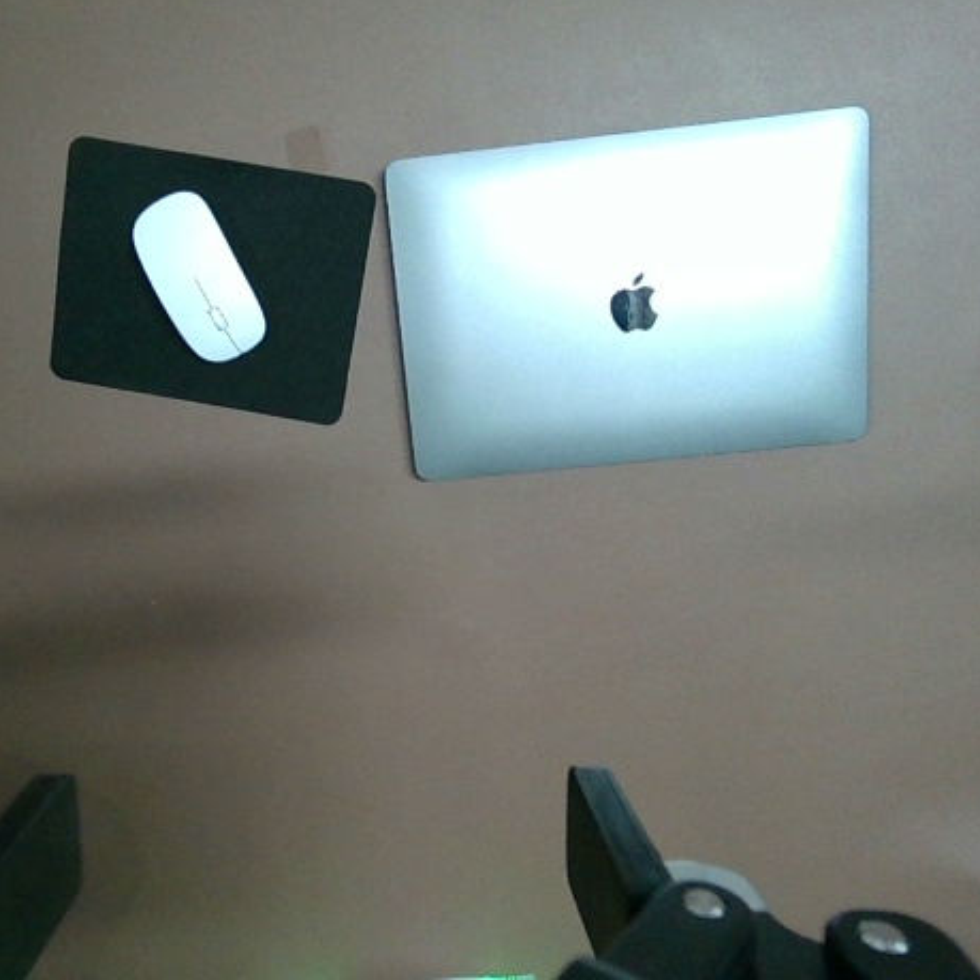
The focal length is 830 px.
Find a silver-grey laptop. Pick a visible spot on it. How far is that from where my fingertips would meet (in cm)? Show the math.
Where the fingertips would meet: pixel (328, 789), depth ≈ 16.4 cm
Silver-grey laptop: pixel (641, 295), depth ≈ 53.7 cm
Forward = object depth - fingertip depth = 53.7 - 16.4 = 37.3 cm
Right of the fingertips ≈ 18.0 cm
Down from the fingertips ≈ -18.0 cm
Straight-line distance = sqrt(forward^2 + right^2 + down^2) = sqrt(37.3^2 + 18.0^2 + (-18.0)^2) = 45.2 cm
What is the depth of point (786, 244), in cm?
52.6
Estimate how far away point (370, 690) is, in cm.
61.0
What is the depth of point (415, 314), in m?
0.548
